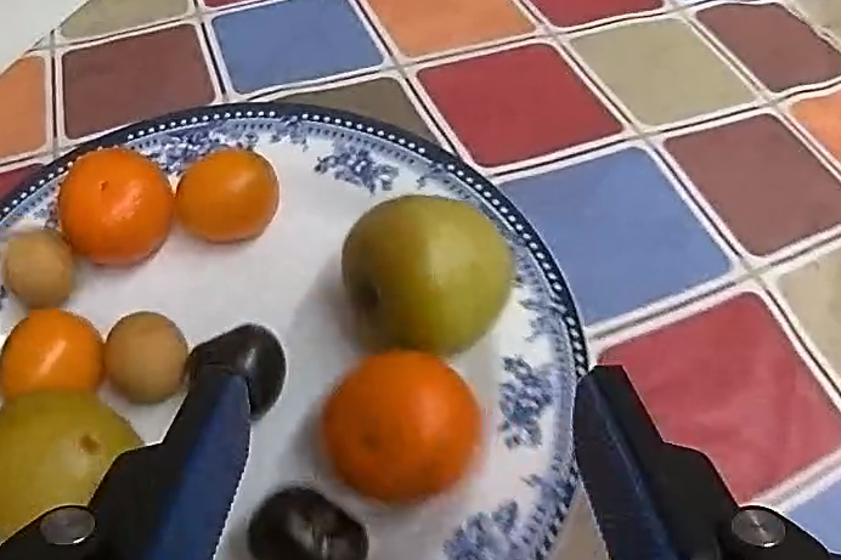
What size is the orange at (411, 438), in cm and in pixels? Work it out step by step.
Real size: about 3.7 cm
Endpoints: (348, 374), (453, 480)
Size in the image = sqrt((453 - 348)^2 + (480 - 374)^2) = 149 px
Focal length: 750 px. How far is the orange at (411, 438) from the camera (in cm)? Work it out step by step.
Distance = focal length * real size / size in the image = 750 * 3.7 / 149 = 18.6 cm
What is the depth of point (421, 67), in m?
0.324
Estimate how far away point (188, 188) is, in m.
0.240
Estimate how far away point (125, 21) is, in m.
0.349
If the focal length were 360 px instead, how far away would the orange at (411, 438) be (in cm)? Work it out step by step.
Distance = focal length * real size / size in the image = 360 * 3.7 / 149 = 8.9 cm
